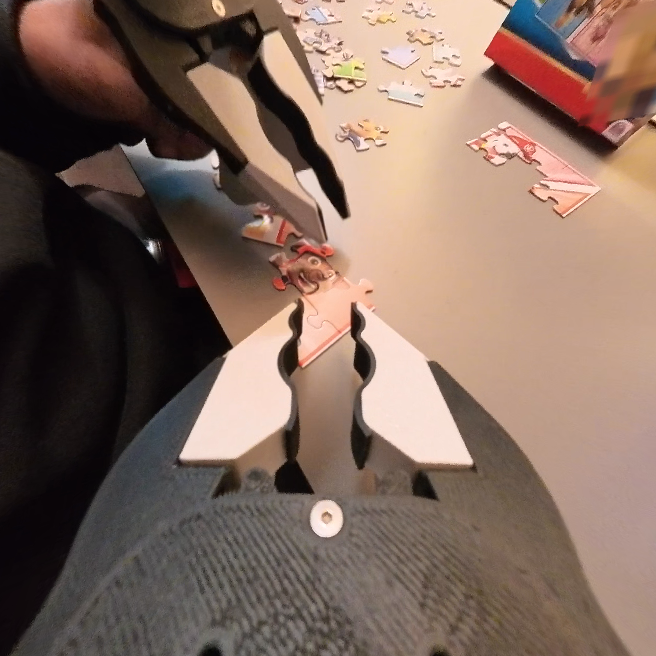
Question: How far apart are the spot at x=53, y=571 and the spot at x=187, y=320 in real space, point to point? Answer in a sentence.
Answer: Measured in 3D, the distance from the spot at x=53, y=571 to the spot at x=187, y=320 is 14.9 centimeters.

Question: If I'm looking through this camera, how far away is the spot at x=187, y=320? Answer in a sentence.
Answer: The range from the camera to the spot at x=187, y=320 is 21.0 centimeters.

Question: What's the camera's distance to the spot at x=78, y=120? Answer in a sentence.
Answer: The spot at x=78, y=120 sits 16.9 centimeters from the camera.

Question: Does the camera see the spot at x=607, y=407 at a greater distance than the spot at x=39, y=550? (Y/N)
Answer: Y

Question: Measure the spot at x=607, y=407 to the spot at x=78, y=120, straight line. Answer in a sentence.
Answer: Measured point to point, the spot at x=607, y=407 and the spot at x=78, y=120 are 37.7 centimeters apart.

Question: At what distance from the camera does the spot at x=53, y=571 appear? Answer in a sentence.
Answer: Seen from the camera, the spot at x=53, y=571 lies at a depth of 13.6 centimeters.

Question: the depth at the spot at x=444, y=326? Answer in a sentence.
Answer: Relative to the camera, the spot at x=444, y=326 sits at a depth of 19.1 centimeters.

